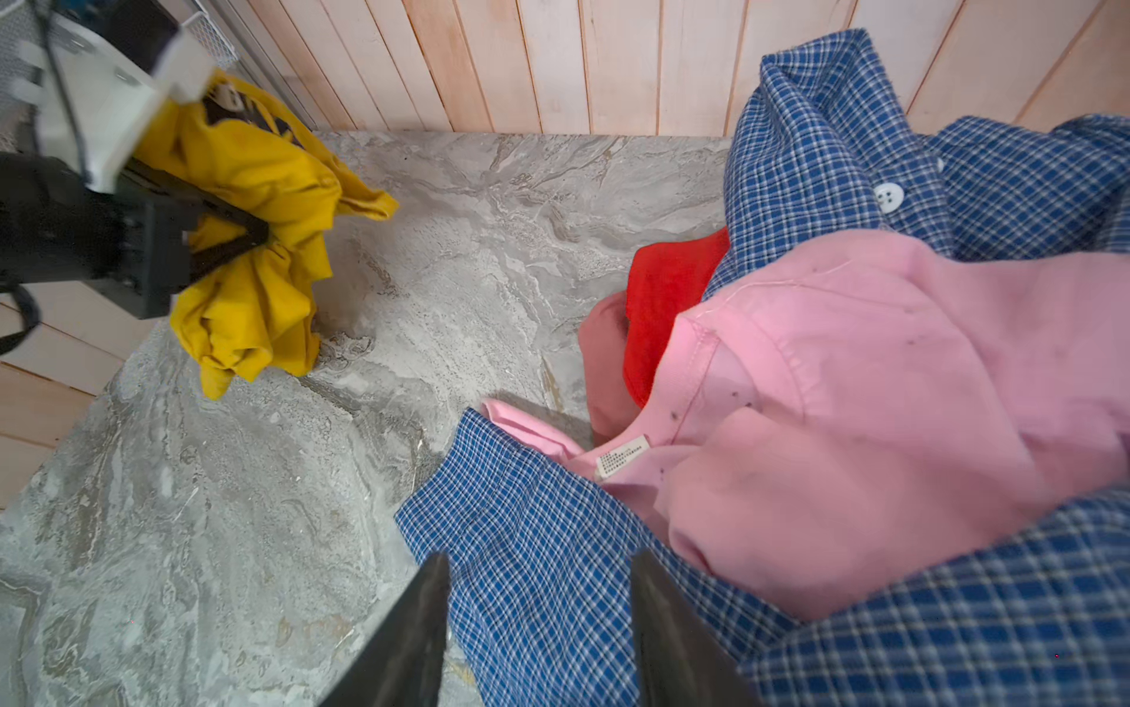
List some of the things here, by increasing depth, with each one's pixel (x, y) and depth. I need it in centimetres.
pink shirt: [856, 413]; 14.5 cm
blue plaid shirt: [540, 555]; 21.9 cm
red cloth: [665, 280]; 27.2 cm

